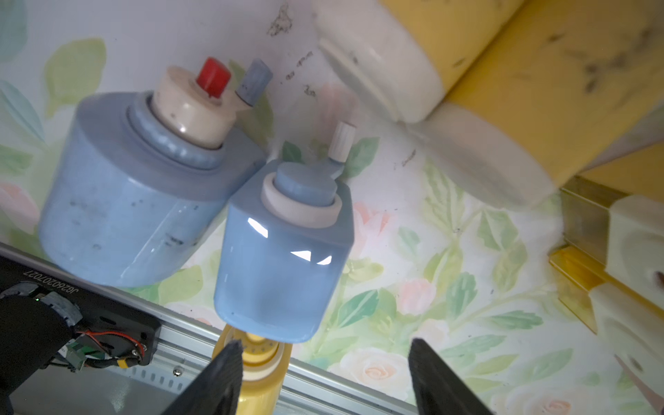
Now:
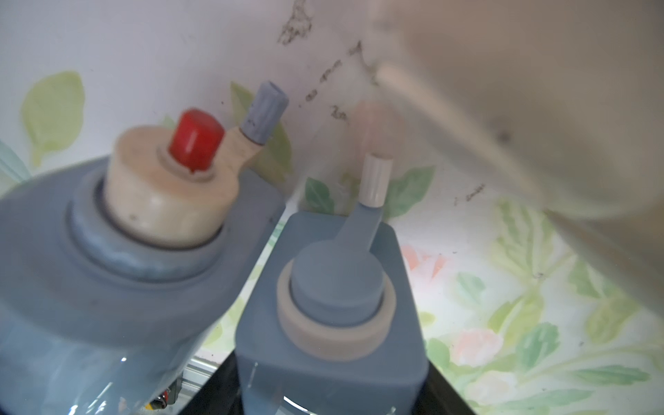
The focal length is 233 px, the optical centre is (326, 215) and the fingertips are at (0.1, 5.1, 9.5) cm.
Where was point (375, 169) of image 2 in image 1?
[342, 129]
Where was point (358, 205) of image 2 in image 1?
[326, 159]
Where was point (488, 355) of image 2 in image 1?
[425, 304]
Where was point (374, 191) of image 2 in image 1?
[341, 146]
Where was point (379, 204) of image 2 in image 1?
[343, 160]
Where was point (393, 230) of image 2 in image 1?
[349, 189]
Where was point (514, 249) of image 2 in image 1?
[438, 207]
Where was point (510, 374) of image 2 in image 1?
[443, 322]
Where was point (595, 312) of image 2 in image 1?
[498, 262]
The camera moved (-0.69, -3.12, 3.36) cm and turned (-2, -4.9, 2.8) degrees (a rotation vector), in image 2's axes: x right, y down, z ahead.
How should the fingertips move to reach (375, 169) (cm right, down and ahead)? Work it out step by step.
Same point in image 1: (342, 129)
Lens distortion: small, but non-square pixels can throw off triangulation
Depth ≈ 10.1 cm
Right of the camera = (x − centre x) × depth / focal length = (375 − 326) × 10.1 / 233 = 2.1 cm
Down from the camera = (y − centre y) × depth / focal length = (169 − 215) × 10.1 / 233 = -2.0 cm
Offset = (right, down, depth) − fingertips = (2.1, -2.0, 10.1) − (0.1, 5.1, 9.5) = (2.0, -7.1, 0.6) cm
Would the fingertips close on that exact spot? no
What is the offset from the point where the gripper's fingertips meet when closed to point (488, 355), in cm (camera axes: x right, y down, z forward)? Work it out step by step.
Same point in image 1: (425, 304)
Lens distortion: small
With the camera's turn undone = (425, 304) rotated by (2, 4.9, -2.8) degrees = (452, 293)
Shift in y = 293 − 355 = -62 px
Pixels from centre = 293 − 215 = 78 px
Depth = (focal length × move down − pixels from centre × move ahead) / shift = (233 × (-3.12) − 78 × 3.36) / (-62) = (-726.96 − 262.08) / (-62) = -989.04 / (-62) = 16.0 cm
Right of the camera ≈ 11.2 cm
Down from the camera ≈ 9.0 cm
Offset = (right, down, depth) − fingertips = (11.2, 9.0, 16.0) − (0.1, 5.1, 9.5) = (11.1, 3.9, 6.5) cm
Would the fingertips close on that exact spot? no
